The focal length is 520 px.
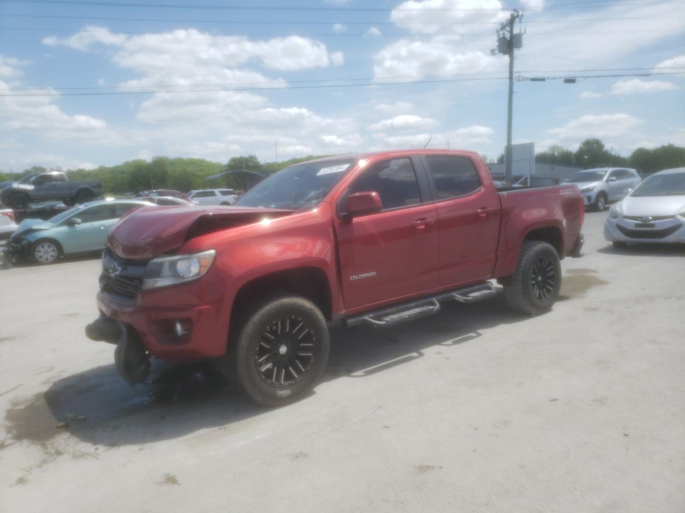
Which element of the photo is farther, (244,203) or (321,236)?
(244,203)

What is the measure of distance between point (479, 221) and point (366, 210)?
5.29 feet

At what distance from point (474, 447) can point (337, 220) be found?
1.96 m

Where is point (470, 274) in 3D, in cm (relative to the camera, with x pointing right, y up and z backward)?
(128, -19, -523)

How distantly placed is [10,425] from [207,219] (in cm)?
209

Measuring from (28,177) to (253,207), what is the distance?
22.3 m

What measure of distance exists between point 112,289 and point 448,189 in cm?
314

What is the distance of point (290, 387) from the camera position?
3.89 m

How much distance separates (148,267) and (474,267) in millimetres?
3166

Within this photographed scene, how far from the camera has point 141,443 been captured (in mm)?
3436

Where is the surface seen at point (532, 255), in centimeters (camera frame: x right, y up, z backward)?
(209, 1, -571)

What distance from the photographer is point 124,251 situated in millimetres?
3787

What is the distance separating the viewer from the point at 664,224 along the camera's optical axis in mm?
9219

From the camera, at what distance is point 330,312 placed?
165 inches

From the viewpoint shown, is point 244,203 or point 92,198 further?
point 92,198

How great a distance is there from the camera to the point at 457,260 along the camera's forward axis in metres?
5.05

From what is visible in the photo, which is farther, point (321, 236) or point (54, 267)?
point (54, 267)

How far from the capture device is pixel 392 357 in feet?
15.9

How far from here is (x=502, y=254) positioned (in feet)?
18.0

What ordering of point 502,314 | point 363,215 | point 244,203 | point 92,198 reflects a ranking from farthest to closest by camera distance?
point 92,198 → point 502,314 → point 244,203 → point 363,215

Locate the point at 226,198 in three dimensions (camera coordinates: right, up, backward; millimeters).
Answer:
(-6586, 3285, -29469)

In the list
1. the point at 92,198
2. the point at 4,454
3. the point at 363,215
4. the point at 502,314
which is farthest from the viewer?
the point at 92,198

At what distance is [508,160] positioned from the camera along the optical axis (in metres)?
30.6
